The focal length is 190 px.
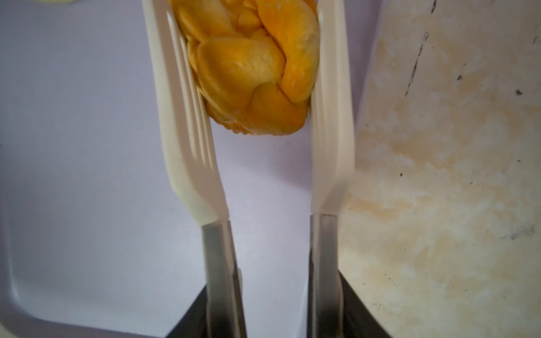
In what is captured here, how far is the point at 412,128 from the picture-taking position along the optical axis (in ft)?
0.478

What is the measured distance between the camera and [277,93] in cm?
7.9

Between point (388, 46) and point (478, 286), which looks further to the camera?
point (478, 286)

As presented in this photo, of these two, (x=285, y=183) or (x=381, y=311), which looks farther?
(x=381, y=311)

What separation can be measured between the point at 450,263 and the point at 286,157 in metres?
0.170

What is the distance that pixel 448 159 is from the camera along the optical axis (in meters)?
0.150

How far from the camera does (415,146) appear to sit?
0.148 meters

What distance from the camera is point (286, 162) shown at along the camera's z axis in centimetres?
14.5

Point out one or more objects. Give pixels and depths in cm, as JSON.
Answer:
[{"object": "braided roll", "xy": [251, 73], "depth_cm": 7.3}]

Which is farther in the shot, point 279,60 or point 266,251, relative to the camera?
point 266,251

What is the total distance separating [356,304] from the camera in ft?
0.209

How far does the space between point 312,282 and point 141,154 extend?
14.5 cm

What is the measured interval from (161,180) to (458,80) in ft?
0.772

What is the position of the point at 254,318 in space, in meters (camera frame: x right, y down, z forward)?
(-0.018, 0.130, 0.171)

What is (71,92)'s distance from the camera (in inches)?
5.33

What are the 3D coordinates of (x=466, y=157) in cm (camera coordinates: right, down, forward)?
(15.2, -0.5, 15.0)

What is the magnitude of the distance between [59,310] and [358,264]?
268mm

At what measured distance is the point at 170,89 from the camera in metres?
0.062
